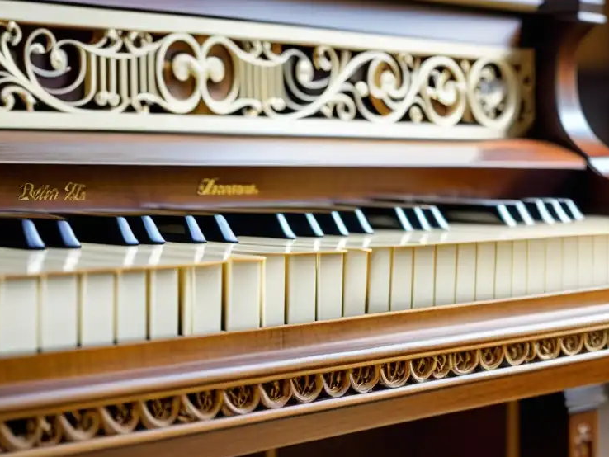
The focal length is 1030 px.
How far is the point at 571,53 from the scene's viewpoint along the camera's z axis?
6.68 ft

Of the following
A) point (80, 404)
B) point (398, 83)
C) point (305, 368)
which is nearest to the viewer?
point (80, 404)

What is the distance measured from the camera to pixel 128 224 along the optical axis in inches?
48.1

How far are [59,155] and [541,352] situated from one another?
703 millimetres

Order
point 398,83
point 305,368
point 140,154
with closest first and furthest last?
point 305,368, point 140,154, point 398,83

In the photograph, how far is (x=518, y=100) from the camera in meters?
2.03

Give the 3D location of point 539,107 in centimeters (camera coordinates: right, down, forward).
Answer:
(47, -24, 206)

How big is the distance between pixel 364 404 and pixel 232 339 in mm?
210

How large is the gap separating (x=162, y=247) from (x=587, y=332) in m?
0.65

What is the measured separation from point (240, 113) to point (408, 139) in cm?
35

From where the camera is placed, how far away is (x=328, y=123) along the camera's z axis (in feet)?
5.65

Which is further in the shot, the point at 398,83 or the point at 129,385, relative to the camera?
the point at 398,83

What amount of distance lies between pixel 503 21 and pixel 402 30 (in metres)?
0.27

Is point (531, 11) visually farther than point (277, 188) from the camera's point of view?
Yes

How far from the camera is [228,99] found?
5.23 feet

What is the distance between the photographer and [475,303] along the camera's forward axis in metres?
1.35

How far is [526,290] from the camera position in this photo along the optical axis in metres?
1.44

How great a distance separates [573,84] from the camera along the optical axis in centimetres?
207

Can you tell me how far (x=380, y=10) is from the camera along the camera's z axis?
5.90ft

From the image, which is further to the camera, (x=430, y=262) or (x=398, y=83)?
(x=398, y=83)

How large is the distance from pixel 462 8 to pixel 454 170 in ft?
1.08

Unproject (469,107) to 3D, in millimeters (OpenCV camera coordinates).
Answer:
(314, -231, 1960)

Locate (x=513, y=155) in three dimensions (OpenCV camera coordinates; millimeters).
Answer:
(386, -135, 1895)
